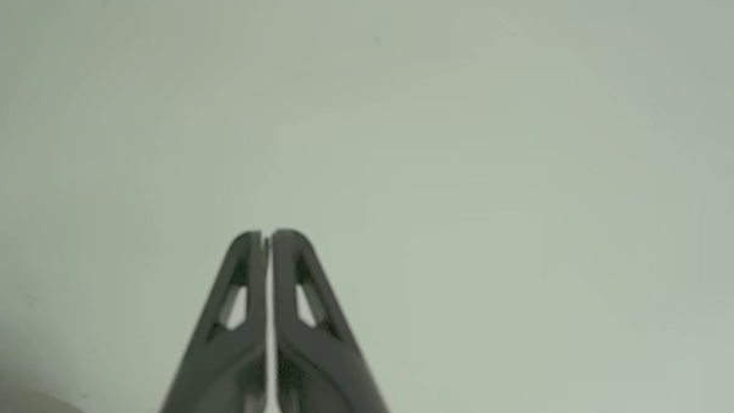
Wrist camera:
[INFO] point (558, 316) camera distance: 81.0 cm
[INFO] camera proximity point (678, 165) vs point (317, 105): point (317, 105)
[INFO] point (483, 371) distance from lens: 85.2 cm
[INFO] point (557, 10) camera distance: 59.8 cm
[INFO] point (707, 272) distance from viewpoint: 79.0 cm
